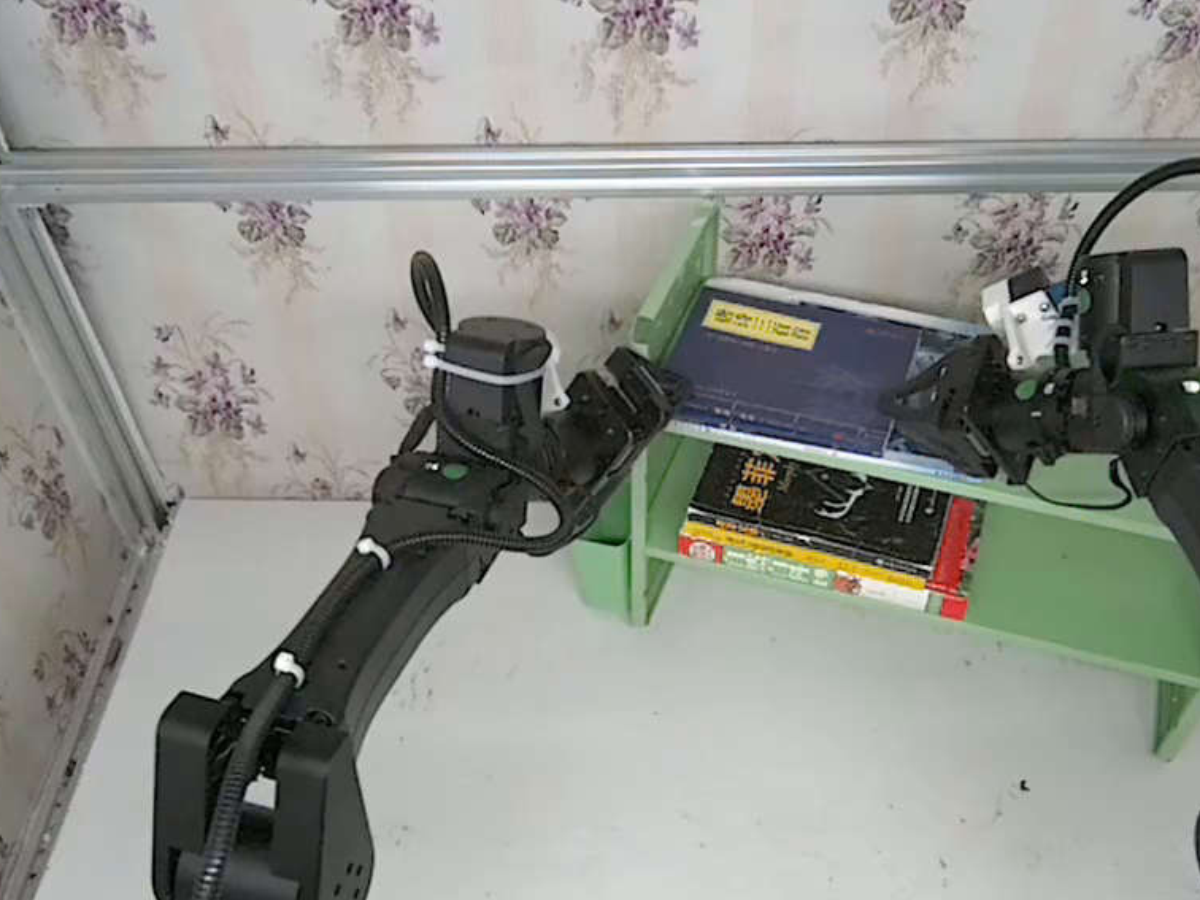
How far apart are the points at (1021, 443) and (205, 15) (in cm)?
73.7
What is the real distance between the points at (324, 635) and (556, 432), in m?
0.276
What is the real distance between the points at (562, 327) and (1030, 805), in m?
0.623
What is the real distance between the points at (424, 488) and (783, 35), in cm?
53.0
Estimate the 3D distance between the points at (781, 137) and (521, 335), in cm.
41.1
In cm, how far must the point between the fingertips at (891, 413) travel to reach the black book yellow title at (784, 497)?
14.2
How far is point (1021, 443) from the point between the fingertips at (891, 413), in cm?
12.4
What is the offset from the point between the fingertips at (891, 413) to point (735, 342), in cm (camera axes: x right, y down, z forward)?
-11.5, -6.8, 5.9
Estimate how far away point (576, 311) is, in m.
1.113
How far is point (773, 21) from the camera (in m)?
0.949
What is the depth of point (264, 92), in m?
0.992
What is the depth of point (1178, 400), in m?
0.656
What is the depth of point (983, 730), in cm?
106.1
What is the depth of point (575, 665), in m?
1.114
